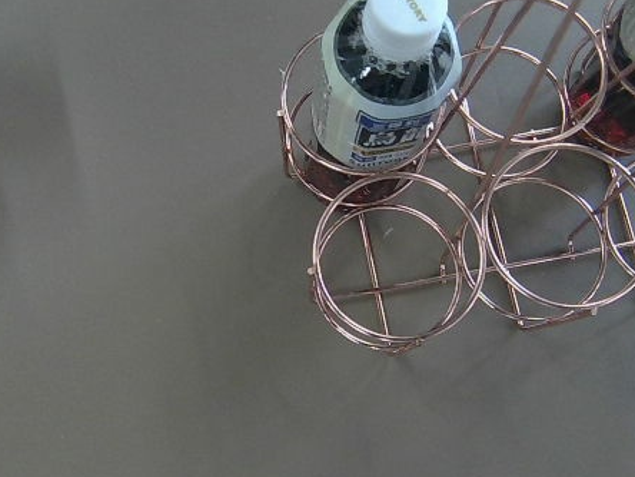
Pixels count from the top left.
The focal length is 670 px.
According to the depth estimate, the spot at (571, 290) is 45 cm from the camera.
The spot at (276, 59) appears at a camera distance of 49 cm.
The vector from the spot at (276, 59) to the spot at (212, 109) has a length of 6 cm.
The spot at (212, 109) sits 48 cm from the camera.
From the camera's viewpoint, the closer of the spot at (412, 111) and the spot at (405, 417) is the spot at (412, 111).
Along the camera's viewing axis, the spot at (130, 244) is 45 cm out.
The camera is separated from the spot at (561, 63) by 49 cm.
